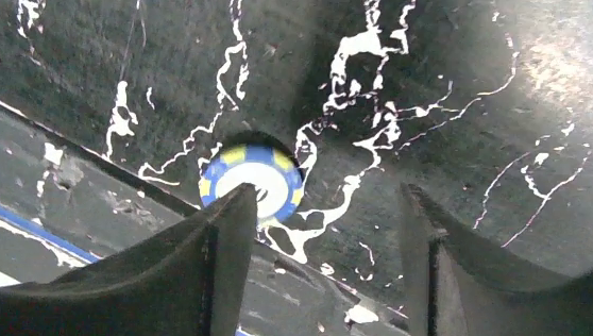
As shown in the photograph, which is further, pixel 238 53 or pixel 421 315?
pixel 238 53

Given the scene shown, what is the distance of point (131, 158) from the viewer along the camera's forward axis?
212 mm

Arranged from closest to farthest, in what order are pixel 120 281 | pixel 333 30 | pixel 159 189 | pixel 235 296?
1. pixel 120 281
2. pixel 235 296
3. pixel 333 30
4. pixel 159 189

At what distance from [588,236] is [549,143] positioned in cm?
4.4

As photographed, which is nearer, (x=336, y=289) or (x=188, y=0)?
(x=188, y=0)

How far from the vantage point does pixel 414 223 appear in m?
0.107

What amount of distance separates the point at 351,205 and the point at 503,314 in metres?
0.141

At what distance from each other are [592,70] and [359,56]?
0.073m

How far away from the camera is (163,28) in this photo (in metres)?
0.169

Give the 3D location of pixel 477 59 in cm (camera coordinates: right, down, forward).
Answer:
(5.8, -3.5, 13.9)

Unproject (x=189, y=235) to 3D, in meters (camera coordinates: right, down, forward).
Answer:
(-0.022, 0.014, 0.100)

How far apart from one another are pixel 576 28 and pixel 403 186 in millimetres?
71

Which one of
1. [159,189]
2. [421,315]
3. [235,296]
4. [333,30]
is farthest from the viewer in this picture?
[159,189]

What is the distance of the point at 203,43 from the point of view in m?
0.167

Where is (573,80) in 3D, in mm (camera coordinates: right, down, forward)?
(86, -27, 133)

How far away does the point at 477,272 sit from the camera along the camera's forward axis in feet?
0.237

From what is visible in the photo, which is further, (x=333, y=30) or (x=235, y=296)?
(x=333, y=30)

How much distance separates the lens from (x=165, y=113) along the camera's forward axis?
0.191 metres

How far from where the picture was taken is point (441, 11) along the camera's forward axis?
134 mm

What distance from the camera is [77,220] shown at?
0.823 ft

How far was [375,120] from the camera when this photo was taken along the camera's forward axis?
0.163 metres

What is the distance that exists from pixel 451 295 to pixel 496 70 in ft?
0.310
